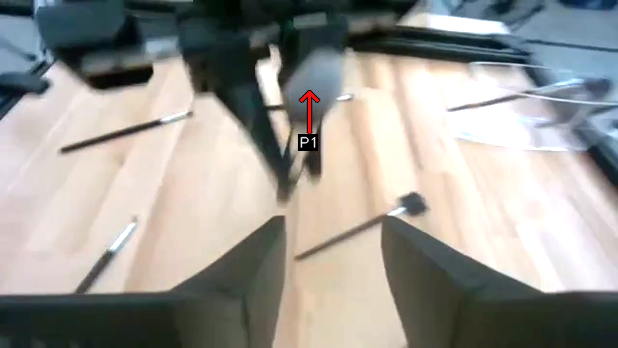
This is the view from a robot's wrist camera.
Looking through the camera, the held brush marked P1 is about 0.15 metres away.
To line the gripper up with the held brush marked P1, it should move 0.01 metres to the left and 0.04 metres up.
